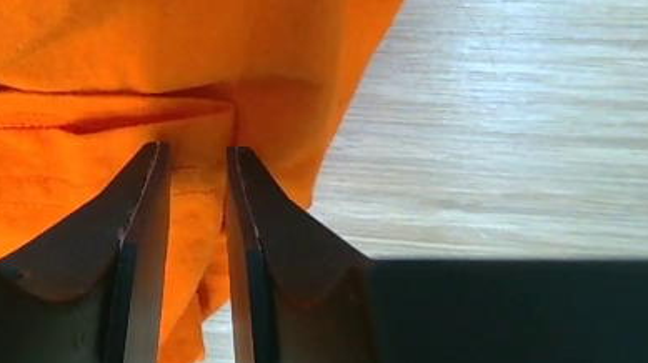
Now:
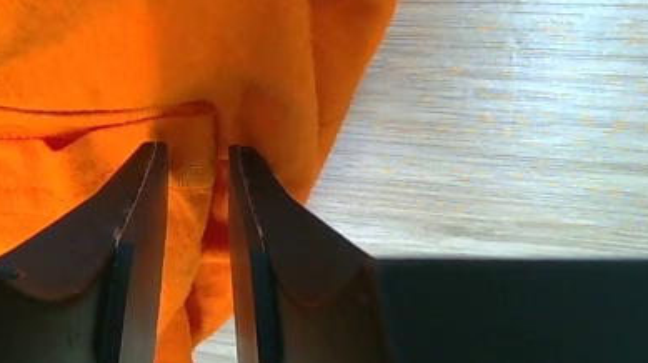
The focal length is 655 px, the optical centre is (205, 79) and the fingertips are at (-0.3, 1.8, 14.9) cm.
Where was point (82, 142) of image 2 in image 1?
[99, 132]
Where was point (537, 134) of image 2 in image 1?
[523, 112]
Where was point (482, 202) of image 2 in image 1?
[472, 176]
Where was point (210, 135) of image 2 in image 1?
[229, 123]
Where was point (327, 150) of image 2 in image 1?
[334, 132]
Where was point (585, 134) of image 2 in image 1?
[566, 111]
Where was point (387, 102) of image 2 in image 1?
[387, 84]
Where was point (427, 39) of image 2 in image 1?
[426, 25]
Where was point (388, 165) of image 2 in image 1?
[387, 144]
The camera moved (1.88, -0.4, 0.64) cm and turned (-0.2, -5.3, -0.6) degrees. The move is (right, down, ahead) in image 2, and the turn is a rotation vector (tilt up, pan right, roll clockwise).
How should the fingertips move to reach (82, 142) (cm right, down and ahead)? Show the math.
Match in image 1: (99, 132)
Lens distortion: small
Corrected for the turn = (99, 132) rotated by (0.2, 5.3, 0.6) degrees = (160, 128)
Shift in x = 160 - 82 = 78 px
Pixels from centre = 160 - 205 = -45 px
Depth = (focal length · move right - pixels from centre · move ahead) / shift = (655 · 1.88 - (-45) · 0.64) / 78 = (1231.4 - (-28.8)) / 78 = 1260.2 / 78 = 16.2 cm
Right of the camera = (x - centre x) · depth / focal length = (82 - 205) · 16.2 / 655 = -3.0 cm
Down from the camera = (y - centre y) · depth / focal length = (142 - 79) · 16.2 / 655 = 1.6 cm
Offset = (right, down, depth) - fingertips = (-3.0, 1.6, 16.2) - (-0.3, 1.8, 14.9) = (-2.7, -0.2, 1.3) cm
Is that point where the fingertips would close? maybe
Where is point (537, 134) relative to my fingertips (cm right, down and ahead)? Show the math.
Match in image 1: (523, 112)
Lens distortion: small
Corrected for the turn = (523, 112) rotated by (0.2, 5.3, 0.6) degrees = (601, 115)
Shift in x = 601 - 537 = 64 px
Pixels from centre = 601 - 205 = 396 px
Depth = (focal length · move right - pixels from centre · move ahead) / shift = (655 · 1.88 - 396 · 0.64) / 64 = (1231.4 - 253.44) / 64 = 977.96 / 64 = 15.3 cm
Right of the camera = (x - centre x) · depth / focal length = (537 - 205) · 15.3 / 655 = 7.8 cm
Down from the camera = (y - centre y) · depth / focal length = (134 - 79) · 15.3 / 655 = 1.3 cm
Offset = (right, down, depth) - fingertips = (7.8, 1.3, 15.3) - (-0.3, 1.8, 14.9) = (8.1, -0.5, 0.4) cm
Is that point where the fingertips would close? no
